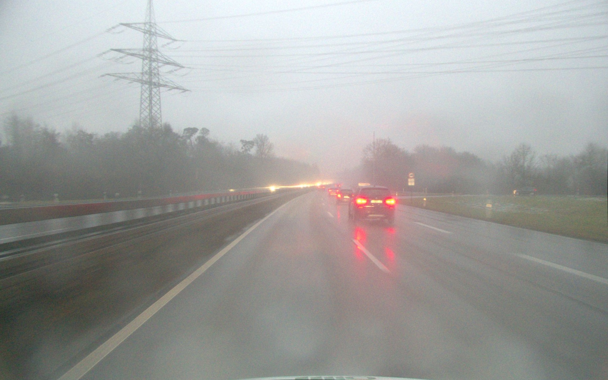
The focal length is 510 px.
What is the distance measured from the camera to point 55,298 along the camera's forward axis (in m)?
6.82

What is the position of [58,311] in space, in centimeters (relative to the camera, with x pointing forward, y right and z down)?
(593, -290, 137)

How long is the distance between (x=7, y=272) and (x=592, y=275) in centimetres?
957

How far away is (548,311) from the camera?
657 cm

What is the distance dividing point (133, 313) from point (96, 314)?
1.38 feet

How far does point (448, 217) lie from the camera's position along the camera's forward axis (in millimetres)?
51658

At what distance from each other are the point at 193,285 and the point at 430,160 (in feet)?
152

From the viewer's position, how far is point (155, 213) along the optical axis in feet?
40.6

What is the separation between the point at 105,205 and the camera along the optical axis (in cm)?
861

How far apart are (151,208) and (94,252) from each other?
4419 mm

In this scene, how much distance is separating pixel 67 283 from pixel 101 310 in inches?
75.8

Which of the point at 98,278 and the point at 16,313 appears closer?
the point at 16,313

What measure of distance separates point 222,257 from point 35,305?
4.81m

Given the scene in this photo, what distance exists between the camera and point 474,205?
2869 cm

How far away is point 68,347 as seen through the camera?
16.2ft

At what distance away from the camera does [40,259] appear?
610 centimetres

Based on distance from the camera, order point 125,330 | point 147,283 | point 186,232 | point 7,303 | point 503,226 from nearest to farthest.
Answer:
point 125,330 → point 7,303 → point 147,283 → point 186,232 → point 503,226

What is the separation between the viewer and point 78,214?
25.6 feet

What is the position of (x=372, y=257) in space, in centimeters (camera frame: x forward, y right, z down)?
(1156, 143, 153)

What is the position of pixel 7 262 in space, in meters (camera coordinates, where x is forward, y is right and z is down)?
(5.55, -3.27, 0.78)

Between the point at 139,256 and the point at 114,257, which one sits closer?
the point at 114,257

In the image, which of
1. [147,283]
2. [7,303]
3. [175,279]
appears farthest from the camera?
[175,279]

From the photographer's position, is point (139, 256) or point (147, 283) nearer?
point (147, 283)
